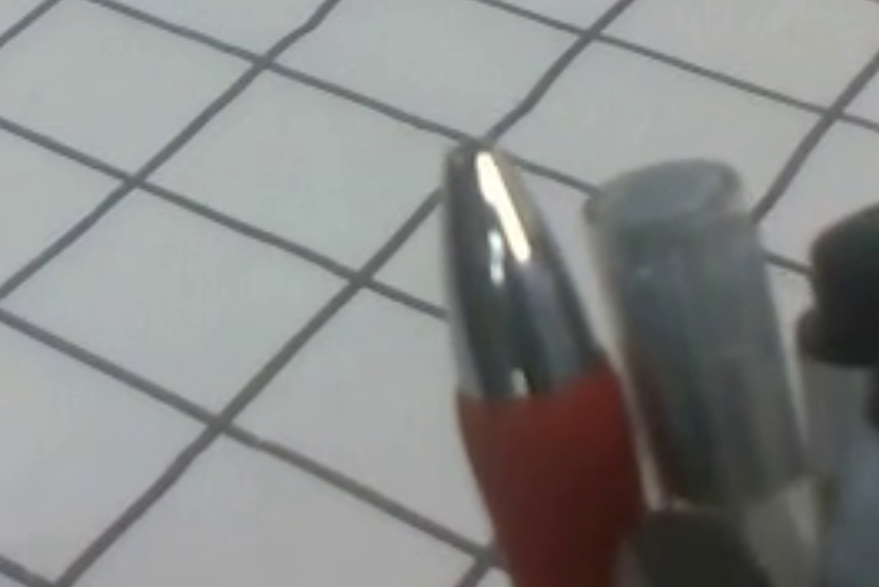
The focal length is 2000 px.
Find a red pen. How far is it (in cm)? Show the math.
Pixel: (542, 402)
Edges: (484, 497), (633, 452)
Apparent size = sqrt((633 - 484)^2 + (497 - 452)^2) = 156 px
Physical size: about 1.1 cm
Depth = focal length * physical size / apparent size = 2000 * 1.1 / 156 = 14.1 cm
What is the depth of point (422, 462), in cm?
30.1
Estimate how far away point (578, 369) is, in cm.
13.2
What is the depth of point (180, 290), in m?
0.333
